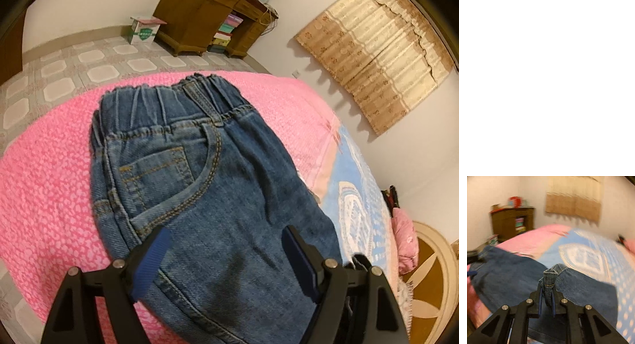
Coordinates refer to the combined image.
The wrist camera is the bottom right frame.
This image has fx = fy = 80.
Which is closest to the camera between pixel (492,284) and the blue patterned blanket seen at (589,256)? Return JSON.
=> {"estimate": "pixel (492,284)"}
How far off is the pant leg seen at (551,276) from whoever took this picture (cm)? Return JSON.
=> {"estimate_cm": 9.5}
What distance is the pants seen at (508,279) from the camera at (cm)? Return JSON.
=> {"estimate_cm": 21.2}
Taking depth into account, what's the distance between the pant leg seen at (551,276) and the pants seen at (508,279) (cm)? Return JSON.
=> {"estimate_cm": 17.9}
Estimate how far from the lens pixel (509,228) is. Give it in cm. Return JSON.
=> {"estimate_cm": 142.5}
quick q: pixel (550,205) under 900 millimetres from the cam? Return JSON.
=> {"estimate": false}
